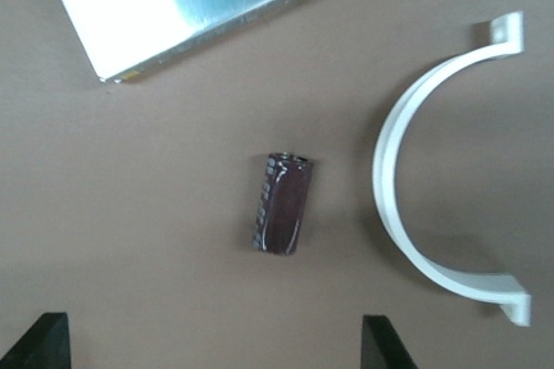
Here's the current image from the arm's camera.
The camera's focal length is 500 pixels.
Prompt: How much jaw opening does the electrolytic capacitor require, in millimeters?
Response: around 29 mm

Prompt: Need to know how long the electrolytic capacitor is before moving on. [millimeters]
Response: around 64 mm

